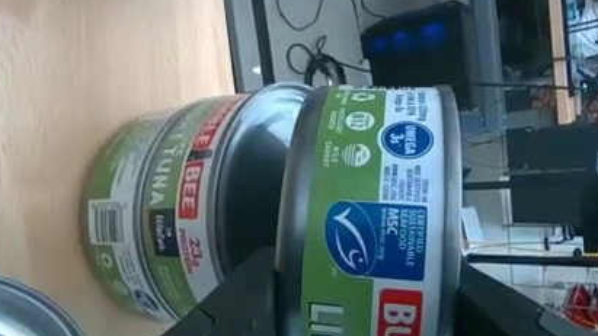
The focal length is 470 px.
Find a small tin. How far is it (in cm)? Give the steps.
Location: (367, 266)
Endpoints: (279, 244), (459, 259)
Size in the image = √((459 − 279)² + (259 − 244)²) = 181 px
Actual size ≈ 3.2 cm
Distance from the camera = focal length × actual size / size in the image = 470 × 3.2 / 181 = 8.3 cm
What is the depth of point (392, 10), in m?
2.516
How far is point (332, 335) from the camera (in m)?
0.087
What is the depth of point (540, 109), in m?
2.220
